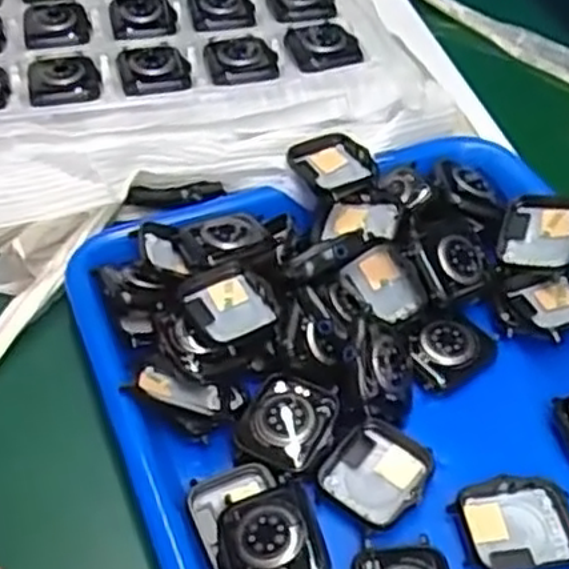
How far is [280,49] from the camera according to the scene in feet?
1.553

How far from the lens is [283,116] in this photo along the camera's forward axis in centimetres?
44.7

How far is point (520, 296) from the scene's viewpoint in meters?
0.410

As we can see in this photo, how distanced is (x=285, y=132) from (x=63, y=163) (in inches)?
4.67

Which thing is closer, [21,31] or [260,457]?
[260,457]

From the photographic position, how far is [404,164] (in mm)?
449

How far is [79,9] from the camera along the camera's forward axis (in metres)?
0.497

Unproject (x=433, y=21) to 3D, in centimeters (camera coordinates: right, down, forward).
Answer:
(10.8, -19.2, 61.6)

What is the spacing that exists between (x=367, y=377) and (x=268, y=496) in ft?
0.215

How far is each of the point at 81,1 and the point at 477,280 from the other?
294mm

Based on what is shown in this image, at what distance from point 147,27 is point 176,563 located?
0.311 m

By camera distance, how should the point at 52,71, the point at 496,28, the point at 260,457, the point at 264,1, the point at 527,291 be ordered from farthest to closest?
the point at 496,28, the point at 264,1, the point at 52,71, the point at 527,291, the point at 260,457

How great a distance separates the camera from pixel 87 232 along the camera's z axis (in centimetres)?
41.4

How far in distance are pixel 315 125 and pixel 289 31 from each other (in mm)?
69

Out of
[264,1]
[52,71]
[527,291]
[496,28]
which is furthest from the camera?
[496,28]

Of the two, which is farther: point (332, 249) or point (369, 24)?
point (369, 24)

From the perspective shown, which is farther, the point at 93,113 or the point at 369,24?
the point at 369,24

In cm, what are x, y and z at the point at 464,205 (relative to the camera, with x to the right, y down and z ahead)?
(9.1, -4.0, 43.0)

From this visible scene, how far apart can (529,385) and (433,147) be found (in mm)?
148

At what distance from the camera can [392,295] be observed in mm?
400

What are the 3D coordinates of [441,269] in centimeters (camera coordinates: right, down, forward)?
(7.3, -0.7, 39.2)

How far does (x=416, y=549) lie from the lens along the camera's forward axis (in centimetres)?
32.5

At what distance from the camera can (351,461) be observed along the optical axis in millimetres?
353
